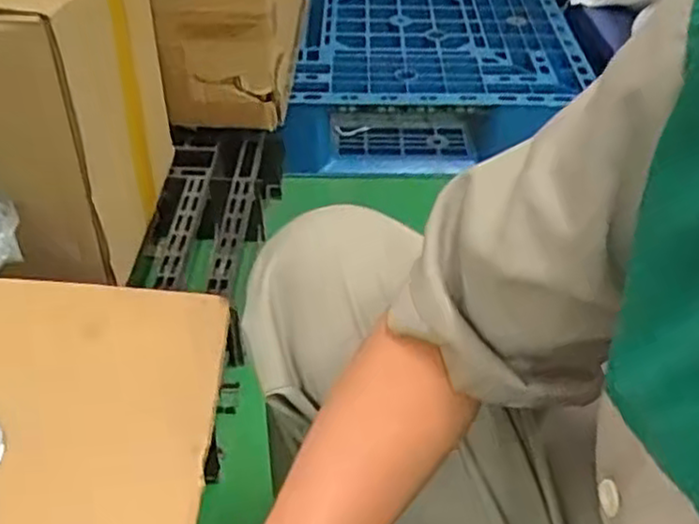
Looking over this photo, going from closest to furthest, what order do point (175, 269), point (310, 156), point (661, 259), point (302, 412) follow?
point (661, 259)
point (302, 412)
point (175, 269)
point (310, 156)

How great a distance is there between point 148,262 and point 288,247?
26.52 inches

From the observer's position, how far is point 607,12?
5.101 ft

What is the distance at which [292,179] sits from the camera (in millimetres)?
1257

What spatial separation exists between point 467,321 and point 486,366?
0.026m

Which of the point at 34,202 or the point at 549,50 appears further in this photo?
the point at 549,50

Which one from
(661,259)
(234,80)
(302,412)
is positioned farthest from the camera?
(234,80)

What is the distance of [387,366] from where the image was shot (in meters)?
0.388

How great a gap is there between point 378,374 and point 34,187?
569 mm

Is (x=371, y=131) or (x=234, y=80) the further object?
(x=371, y=131)

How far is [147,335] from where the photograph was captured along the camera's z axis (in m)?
0.521

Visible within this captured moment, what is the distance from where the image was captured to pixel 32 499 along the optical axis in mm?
434

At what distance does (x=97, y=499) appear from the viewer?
17.30 inches

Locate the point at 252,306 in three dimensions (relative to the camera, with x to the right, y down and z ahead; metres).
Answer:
(-0.066, 0.031, 0.497)

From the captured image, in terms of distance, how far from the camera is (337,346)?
1.709 feet

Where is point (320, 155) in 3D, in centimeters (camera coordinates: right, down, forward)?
(-5.3, -19.5, 132.3)

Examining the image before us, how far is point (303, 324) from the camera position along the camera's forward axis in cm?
50.7

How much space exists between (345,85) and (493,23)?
399mm

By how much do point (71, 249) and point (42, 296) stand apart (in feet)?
1.148

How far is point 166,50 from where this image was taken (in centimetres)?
102.0

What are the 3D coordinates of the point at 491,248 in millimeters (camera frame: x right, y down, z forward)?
(66, -6, 340)

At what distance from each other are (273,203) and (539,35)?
2.001 ft

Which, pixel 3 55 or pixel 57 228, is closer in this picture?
pixel 3 55
